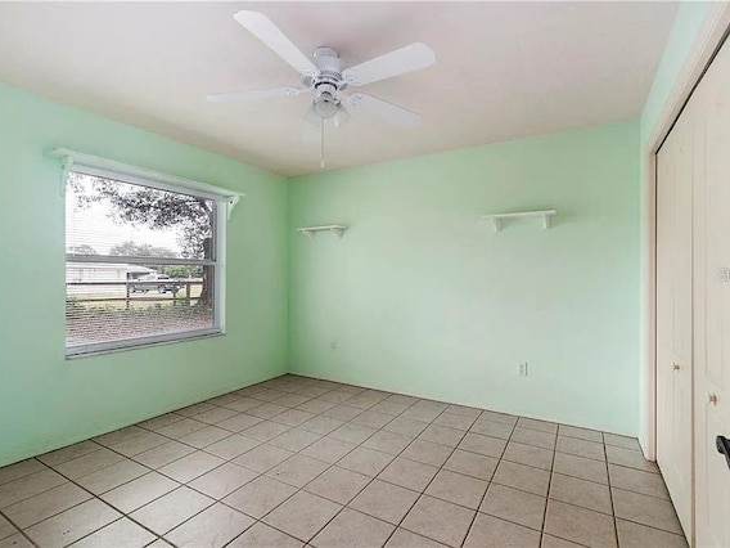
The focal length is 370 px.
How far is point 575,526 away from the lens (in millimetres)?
1787

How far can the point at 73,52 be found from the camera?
210 centimetres

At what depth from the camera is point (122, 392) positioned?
308 centimetres

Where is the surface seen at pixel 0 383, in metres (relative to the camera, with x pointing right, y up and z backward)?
(-2.32, -0.70, -2.46)

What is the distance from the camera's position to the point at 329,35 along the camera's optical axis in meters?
1.86

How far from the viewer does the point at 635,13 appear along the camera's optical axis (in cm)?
163

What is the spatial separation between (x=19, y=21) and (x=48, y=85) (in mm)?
712

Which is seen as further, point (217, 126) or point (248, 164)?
point (248, 164)

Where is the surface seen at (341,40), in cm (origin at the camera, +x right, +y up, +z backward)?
(-12, 120, -190)

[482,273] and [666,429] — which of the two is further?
[482,273]

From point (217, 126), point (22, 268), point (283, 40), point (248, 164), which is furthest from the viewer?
point (248, 164)

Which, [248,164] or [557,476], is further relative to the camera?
[248,164]

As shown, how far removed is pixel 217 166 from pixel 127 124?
87 centimetres

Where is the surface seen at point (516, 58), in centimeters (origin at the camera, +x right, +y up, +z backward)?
(84, 120, -201)

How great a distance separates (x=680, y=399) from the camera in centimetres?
180

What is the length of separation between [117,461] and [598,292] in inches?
146

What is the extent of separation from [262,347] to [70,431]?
186 cm

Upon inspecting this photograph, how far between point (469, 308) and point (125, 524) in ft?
9.31

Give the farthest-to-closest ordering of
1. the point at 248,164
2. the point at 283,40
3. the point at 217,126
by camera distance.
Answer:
the point at 248,164, the point at 217,126, the point at 283,40

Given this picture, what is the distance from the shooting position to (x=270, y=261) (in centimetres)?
445

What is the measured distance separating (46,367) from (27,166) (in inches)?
54.0

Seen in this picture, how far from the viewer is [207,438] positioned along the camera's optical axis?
2.88m

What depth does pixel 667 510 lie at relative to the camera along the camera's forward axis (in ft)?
6.14
